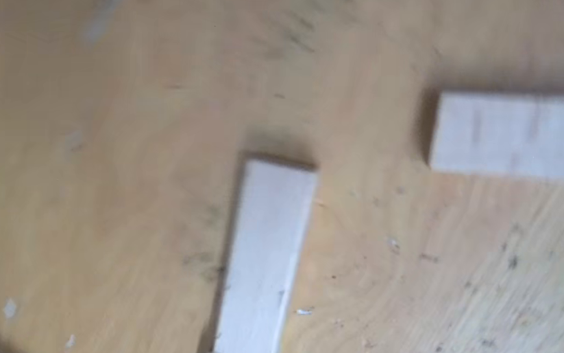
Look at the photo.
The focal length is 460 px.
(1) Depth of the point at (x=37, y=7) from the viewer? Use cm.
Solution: 22.3 cm.
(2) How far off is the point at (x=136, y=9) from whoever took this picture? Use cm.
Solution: 21.4 cm.
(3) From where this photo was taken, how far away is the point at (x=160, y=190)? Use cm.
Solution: 22.2 cm.
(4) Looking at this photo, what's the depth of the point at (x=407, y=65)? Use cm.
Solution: 19.8 cm.
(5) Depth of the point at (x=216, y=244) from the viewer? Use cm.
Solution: 22.0 cm.
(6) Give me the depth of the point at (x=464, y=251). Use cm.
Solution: 20.2 cm.
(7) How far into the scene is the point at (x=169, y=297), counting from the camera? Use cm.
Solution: 22.8 cm.
